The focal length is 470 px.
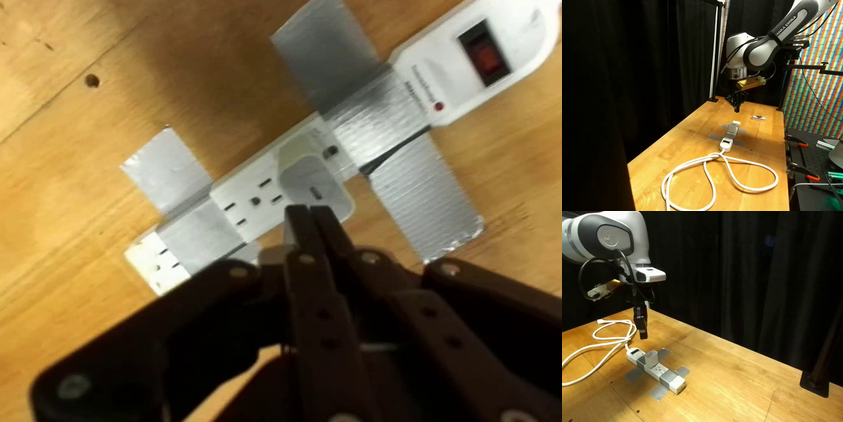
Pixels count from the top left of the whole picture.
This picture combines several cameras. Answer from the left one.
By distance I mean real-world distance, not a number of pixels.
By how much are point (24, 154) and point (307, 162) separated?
0.21 m

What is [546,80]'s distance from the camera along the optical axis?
0.29 metres

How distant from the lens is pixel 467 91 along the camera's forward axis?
26.9cm

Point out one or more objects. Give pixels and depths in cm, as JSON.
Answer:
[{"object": "outlet", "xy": [255, 202], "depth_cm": 30.0}]

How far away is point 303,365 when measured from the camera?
79 millimetres

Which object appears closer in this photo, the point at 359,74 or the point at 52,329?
the point at 359,74

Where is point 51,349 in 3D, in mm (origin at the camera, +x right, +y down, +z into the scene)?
(-195, 118, 379)

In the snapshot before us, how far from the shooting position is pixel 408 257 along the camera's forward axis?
0.34m

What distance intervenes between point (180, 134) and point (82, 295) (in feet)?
0.52

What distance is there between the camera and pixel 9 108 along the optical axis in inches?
12.09

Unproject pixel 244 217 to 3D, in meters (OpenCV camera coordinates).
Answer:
(-0.024, 0.004, 0.301)

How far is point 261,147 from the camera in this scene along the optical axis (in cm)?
31.3

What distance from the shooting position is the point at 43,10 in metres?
0.28

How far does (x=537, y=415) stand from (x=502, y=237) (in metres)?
0.28

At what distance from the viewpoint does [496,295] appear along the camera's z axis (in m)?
0.11

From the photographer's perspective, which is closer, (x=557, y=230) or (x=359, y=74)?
(x=359, y=74)

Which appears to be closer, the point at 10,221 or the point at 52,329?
the point at 10,221

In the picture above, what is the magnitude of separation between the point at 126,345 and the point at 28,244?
0.993ft
